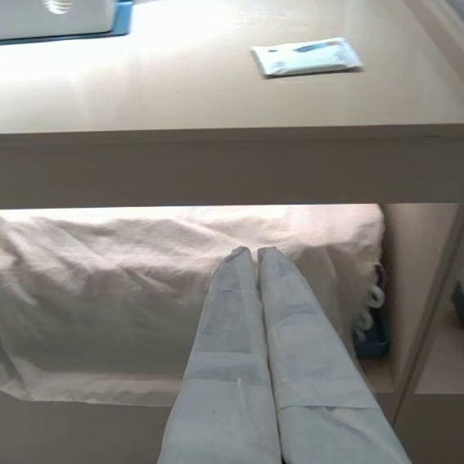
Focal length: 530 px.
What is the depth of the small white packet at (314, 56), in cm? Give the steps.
Physical size ≈ 12.5 cm
Endpoints: (258, 63), (355, 52)
Apparent size = √((355 − 258)² + (63 − 52)²) = 98 px
Depth = focal length × physical size / apparent size = 530 × 12.5 / 98 = 67.6 cm
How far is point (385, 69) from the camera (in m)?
0.655
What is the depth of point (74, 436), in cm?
104.6
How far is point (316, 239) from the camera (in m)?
0.855
